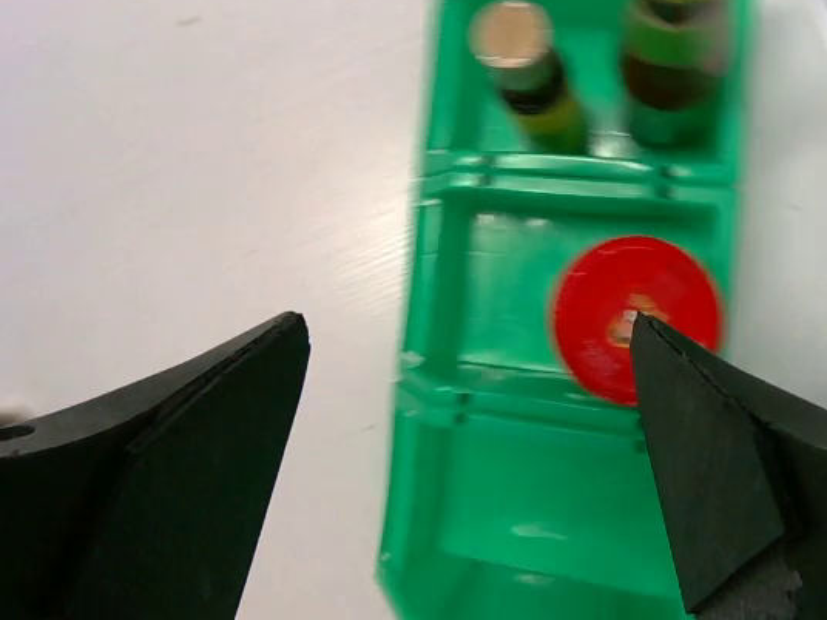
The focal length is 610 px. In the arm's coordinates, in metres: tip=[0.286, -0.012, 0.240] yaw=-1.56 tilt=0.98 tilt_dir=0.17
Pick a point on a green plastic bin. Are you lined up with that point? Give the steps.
Green plastic bin: pixel (526, 515)
Spot straight below the gripper: (571, 313)
Gap right in the picture: about -0.028 m
Gap up in the picture: about -0.126 m
Picture right, in the arm's axes = (cos(yaw), sin(yaw)) = (cos(-1.56), sin(-1.56)) = (0.011, -1.000)
Picture up, in the arm's axes = (-sin(yaw), cos(yaw)) = (1.000, 0.011)
Move = gap right * picture right + gap up * picture up = -0.028 * (0.011, -1.000) + (-0.126) * (1.000, 0.011) = (-0.126, 0.027) m
New position = tip + move = (0.286, -0.012) + (-0.126, 0.027) = (0.160, 0.015) m
Length of the move = sqrt((-0.126)^2 + 0.027^2) = 0.129 m
Lined up (within 0.02 m)? 0.129 >= 0.02, so no
